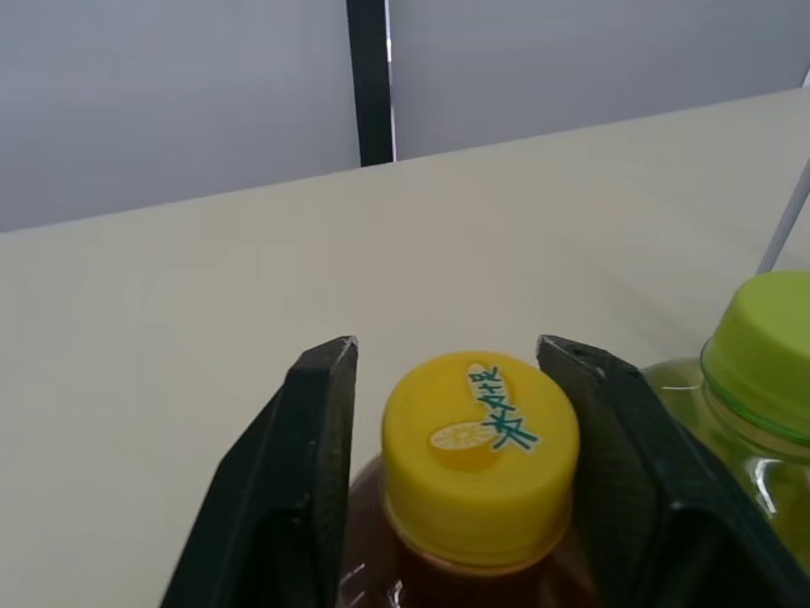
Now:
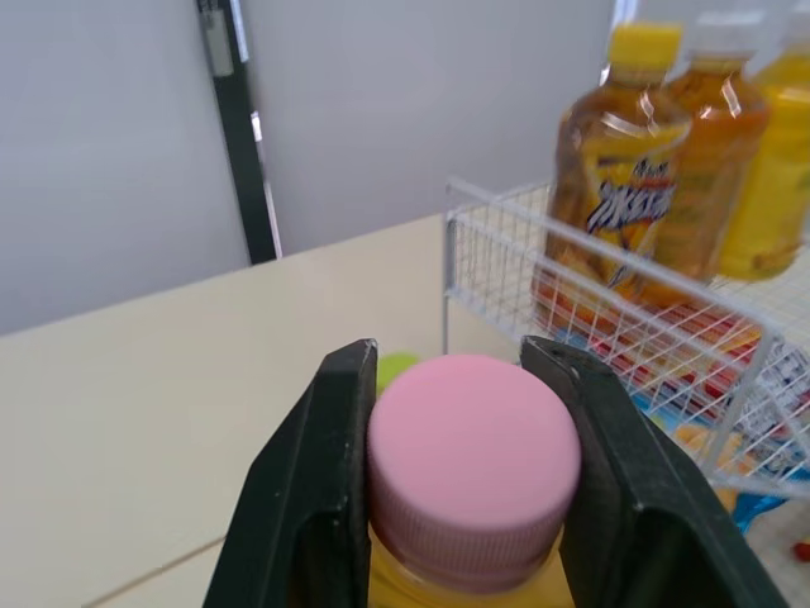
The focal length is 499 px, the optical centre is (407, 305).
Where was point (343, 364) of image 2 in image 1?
on the gripper
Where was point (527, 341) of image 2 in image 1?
on the gripper
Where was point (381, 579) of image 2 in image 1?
moved
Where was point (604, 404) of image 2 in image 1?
on the gripper
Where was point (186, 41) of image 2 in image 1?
out of view
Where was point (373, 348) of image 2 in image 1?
on the gripper
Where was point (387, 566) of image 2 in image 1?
moved
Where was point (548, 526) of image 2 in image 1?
on the gripper
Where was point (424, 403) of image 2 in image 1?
moved
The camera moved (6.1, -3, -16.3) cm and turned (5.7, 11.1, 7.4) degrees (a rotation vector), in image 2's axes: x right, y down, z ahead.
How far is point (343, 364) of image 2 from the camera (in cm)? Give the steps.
Same point in image 1: it moves with the camera, so can't triangulate
Depth ≈ 8.0 cm
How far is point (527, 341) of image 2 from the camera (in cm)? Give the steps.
Same point in image 1: it moves with the camera, so can't triangulate
Depth ≈ 9.2 cm
